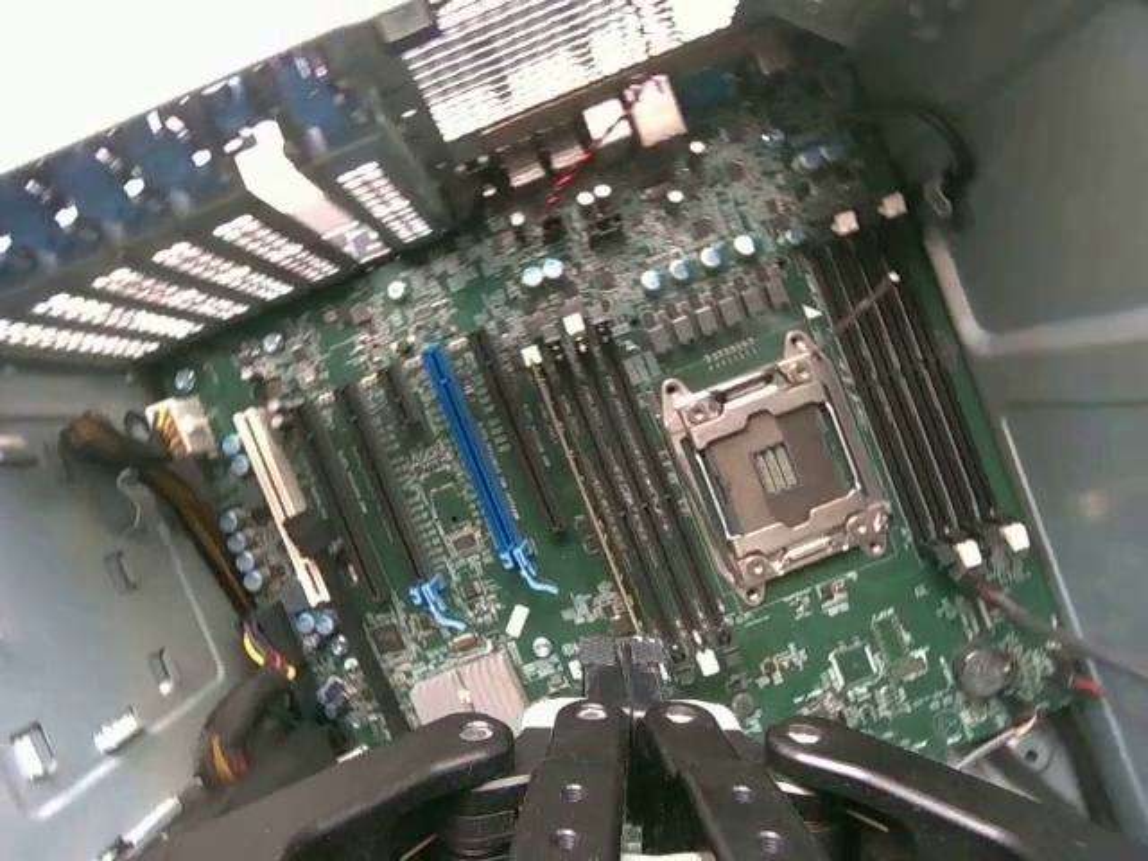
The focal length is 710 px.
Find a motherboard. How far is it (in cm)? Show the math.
Position in the image: (664, 408)
Edge pixels: (294, 627), (959, 348)
Size in pixels = √((959 - 294)² + (627 - 348)²) = 721 px
Actual size ≈ 30.5 cm
Distance = focal length · actual size / size in pixels = 710 · 30.5 / 721 = 30.0 cm
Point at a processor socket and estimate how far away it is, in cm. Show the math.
Position in the image: (772, 456)
Edge pixels: (741, 378), (812, 562)
Size in pixels = √((812 - 741)² + (562 - 378)²) = 197 px
Actual size ≈ 8.3 cm
Distance = focal length · actual size / size in pixels = 710 · 8.3 / 197 = 29.9 cm
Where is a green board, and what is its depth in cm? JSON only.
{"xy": [854, 637], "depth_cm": 30.2}
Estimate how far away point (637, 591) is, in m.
0.30
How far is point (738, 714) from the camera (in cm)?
30.4
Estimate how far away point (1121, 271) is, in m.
0.21
